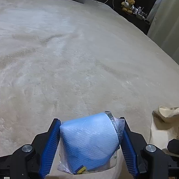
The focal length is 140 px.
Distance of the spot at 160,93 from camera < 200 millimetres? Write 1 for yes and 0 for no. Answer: 0
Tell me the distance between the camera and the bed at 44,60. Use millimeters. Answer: Roughly 332 millimetres.
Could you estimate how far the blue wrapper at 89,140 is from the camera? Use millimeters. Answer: Roughly 97 millimetres.
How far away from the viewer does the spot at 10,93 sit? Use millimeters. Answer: Roughly 226 millimetres from the viewpoint.
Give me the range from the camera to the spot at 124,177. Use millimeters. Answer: Its depth is about 225 millimetres.
